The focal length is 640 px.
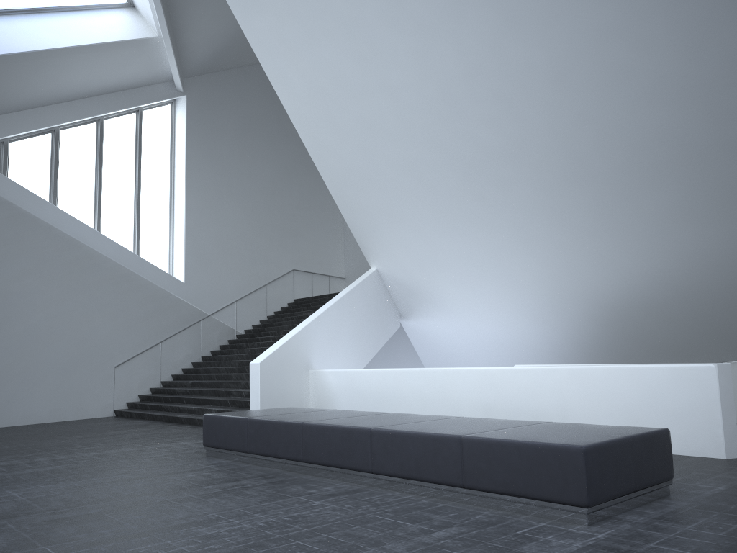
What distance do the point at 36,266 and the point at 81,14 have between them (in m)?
6.11

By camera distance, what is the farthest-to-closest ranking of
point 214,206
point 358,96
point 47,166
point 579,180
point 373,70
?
point 214,206
point 47,166
point 358,96
point 373,70
point 579,180

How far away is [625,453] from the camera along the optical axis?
5047 mm

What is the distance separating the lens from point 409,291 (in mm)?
17053

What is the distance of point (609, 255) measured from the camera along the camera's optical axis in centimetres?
1101

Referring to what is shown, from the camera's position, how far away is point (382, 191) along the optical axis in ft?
45.7

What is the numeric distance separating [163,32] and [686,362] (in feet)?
46.6

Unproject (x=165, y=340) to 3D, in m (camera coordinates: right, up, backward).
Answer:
(-5.79, -1.84, -18.25)

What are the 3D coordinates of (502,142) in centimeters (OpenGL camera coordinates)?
(220, 219, -1045)

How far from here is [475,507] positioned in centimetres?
528

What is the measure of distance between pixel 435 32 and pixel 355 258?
16.8m

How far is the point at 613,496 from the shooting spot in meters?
4.85

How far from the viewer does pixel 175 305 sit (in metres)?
18.7

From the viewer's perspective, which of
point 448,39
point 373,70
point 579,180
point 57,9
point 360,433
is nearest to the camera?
point 360,433

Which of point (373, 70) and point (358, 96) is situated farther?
point (358, 96)

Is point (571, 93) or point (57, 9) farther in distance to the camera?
point (57, 9)

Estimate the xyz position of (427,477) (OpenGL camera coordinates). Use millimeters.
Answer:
(533, -1799, -5728)

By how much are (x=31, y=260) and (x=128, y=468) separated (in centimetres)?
923

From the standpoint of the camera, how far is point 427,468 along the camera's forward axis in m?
5.73

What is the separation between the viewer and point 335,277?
2579 cm

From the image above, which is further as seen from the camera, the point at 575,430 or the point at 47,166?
the point at 47,166

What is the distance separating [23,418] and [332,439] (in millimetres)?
10964

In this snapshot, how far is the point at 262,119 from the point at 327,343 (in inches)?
452
